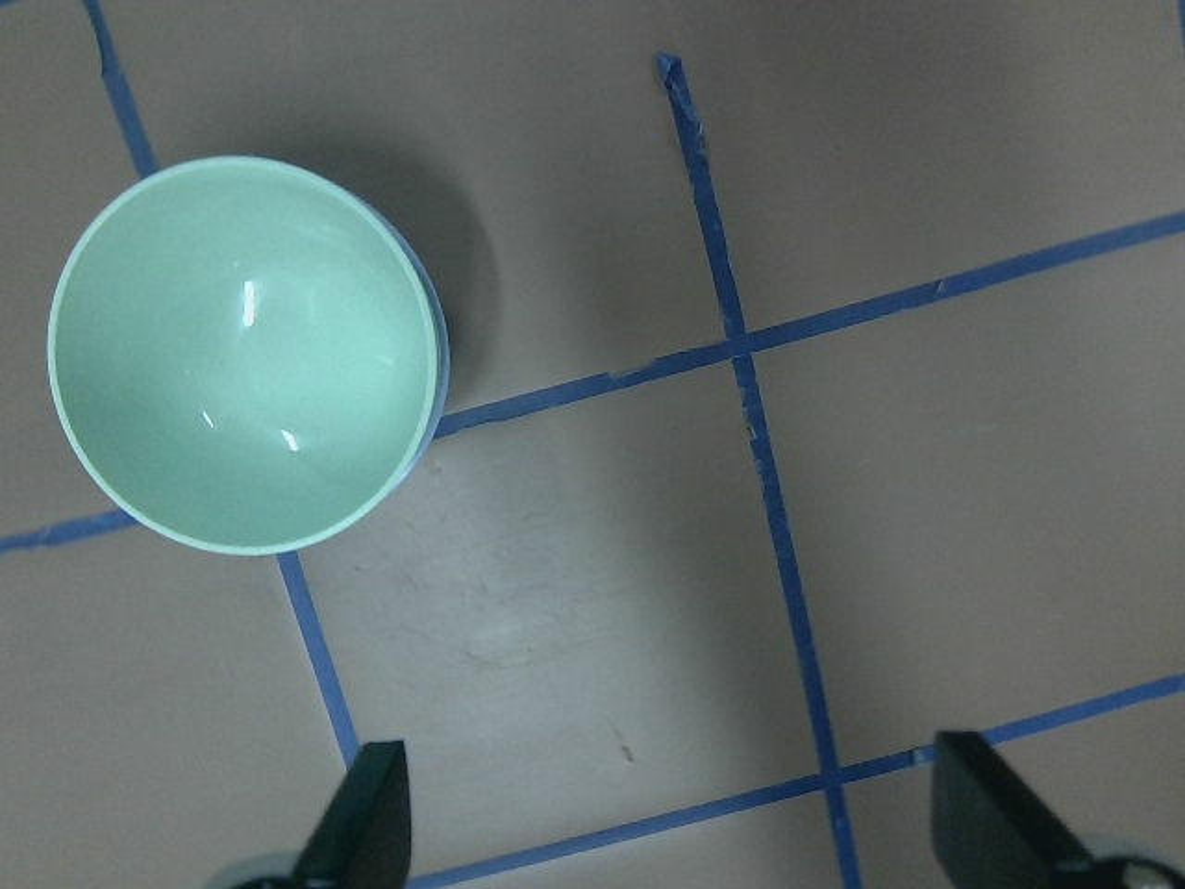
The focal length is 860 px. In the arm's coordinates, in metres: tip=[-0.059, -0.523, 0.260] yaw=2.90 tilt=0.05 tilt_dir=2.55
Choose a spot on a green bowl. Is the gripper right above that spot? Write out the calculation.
Green bowl: at (249, 343)
Going straight down, the gripper lands at: (599, 493)
Gap right in the image: about -0.159 m
Gap up in the image: about 0.077 m
Image right, in the arm's axes = (cos(yaw), sin(yaw)) = (cos(2.90), sin(2.90)) = (-0.971, 0.239)
Image up, in the arm's axes = (-sin(yaw), cos(yaw)) = (-0.239, -0.971)
Move = gap right * image right + gap up * image up = -0.159 * (-0.971, 0.239) + 0.077 * (-0.239, -0.971) = (0.136, -0.113) m
Goal = tip + move = (-0.059, -0.523) + (0.136, -0.113) = (0.077, -0.636) m
Length of the move = sqrt(0.136^2 + (-0.113)^2) = 0.177 m
Lined up (within 0.02 m)? 0.177 >= 0.02, so no
